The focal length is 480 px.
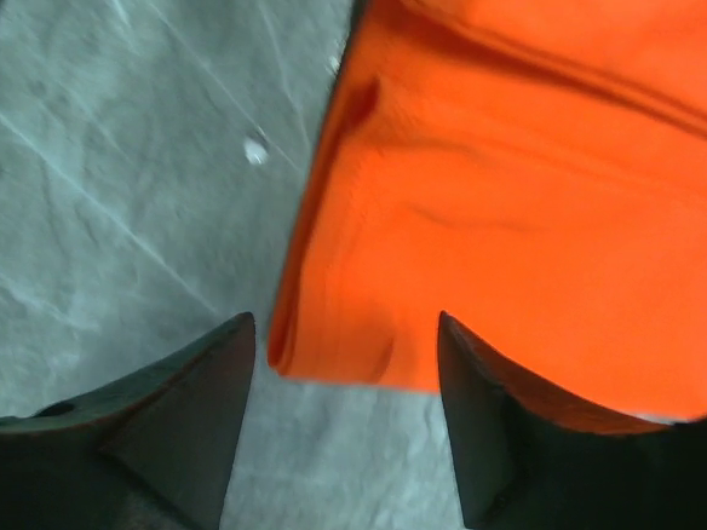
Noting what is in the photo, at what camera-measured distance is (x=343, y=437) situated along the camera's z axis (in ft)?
0.639

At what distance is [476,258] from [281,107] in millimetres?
90

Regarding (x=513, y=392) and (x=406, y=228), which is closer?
(x=513, y=392)

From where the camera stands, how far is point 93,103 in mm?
134

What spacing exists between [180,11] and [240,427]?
0.117m

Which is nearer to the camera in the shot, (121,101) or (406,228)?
(121,101)

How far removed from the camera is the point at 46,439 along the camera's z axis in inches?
2.06

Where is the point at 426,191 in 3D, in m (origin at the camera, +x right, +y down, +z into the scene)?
(0.025, -0.025, 0.164)

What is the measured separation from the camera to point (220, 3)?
0.134m

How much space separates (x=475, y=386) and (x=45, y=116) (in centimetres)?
13.2

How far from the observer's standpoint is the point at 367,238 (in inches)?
6.49

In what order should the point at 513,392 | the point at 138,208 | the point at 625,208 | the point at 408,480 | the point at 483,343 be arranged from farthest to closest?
the point at 408,480
the point at 625,208
the point at 138,208
the point at 483,343
the point at 513,392

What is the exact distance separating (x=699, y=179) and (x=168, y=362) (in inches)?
8.45

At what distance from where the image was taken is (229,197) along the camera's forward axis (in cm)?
15.2

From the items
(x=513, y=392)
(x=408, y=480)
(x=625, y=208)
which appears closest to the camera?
(x=513, y=392)

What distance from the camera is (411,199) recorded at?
0.536 ft

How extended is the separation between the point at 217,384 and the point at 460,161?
0.350 feet

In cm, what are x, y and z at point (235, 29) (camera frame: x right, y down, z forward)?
(-3.4, -6.8, 13.8)

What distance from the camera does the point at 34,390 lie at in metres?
0.154

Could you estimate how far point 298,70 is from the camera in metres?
0.146

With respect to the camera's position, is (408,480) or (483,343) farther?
(408,480)

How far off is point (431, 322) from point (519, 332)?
0.043 m

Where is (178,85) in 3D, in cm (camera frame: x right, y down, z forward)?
(-5.1, -5.2, 13.8)
